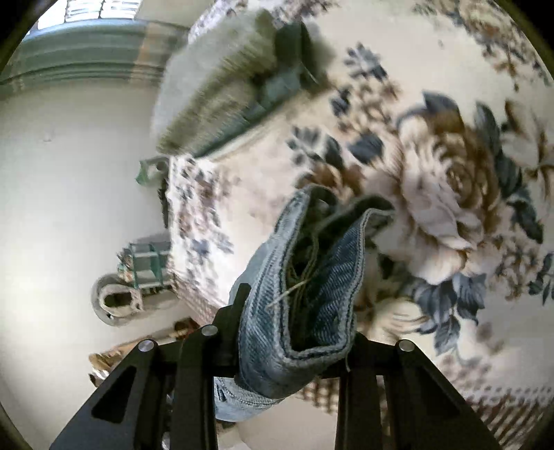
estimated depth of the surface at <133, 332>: 1296 mm
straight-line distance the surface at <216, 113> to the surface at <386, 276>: 329 mm
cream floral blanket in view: True
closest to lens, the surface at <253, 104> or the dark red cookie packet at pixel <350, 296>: Dark red cookie packet not found
